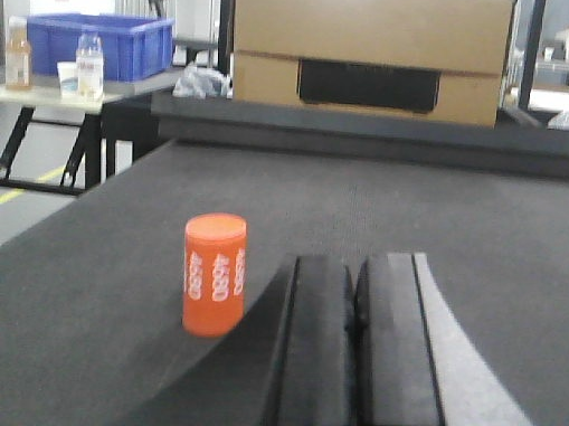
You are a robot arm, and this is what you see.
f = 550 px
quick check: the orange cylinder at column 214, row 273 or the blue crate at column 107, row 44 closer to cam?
The orange cylinder is nearer the lens.
